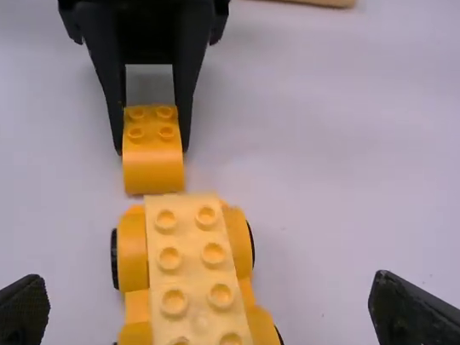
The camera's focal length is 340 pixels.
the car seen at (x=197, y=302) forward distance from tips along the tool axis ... 1.1 centimeters.
